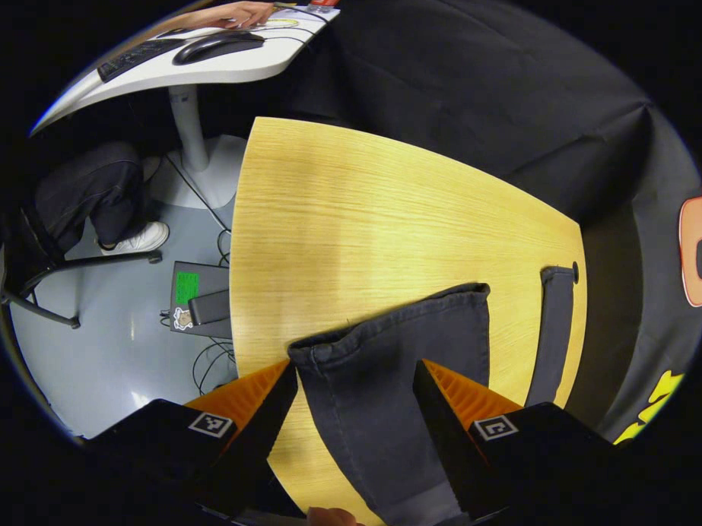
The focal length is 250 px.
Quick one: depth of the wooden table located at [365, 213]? 18.1 cm
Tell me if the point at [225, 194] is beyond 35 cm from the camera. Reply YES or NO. YES
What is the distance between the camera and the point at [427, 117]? 55.6 cm
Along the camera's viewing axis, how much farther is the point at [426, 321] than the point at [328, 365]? 3.5 cm
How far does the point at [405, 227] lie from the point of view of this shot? 19.4 cm
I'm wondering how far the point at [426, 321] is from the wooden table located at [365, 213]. 10.6 cm
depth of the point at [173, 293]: 42.5 cm
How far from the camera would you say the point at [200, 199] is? 83.8 cm
